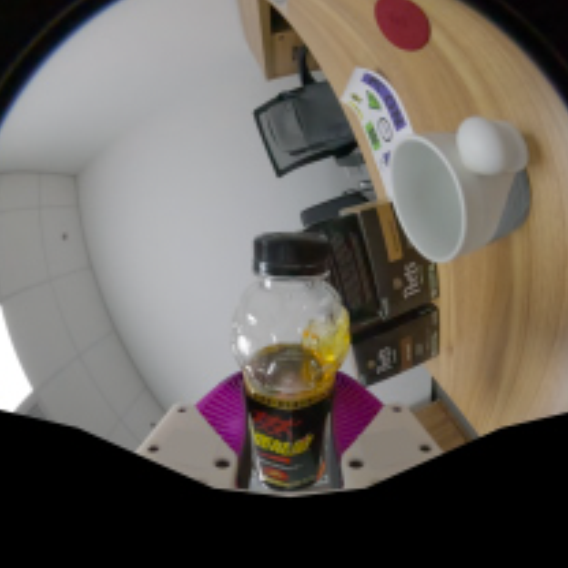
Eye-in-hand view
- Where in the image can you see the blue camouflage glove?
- This photo doesn't show any blue camouflage glove.
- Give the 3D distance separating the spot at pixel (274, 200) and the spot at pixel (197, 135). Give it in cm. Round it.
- Approximately 75 centimetres.
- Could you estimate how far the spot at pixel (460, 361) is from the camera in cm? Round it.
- 26 centimetres, roughly.
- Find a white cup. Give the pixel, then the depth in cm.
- (430, 195), 16 centimetres
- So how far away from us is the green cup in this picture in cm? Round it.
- I don't see a green cup.
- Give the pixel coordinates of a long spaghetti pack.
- I'd need a view that shows the long spaghetti pack, and this one doesn't.
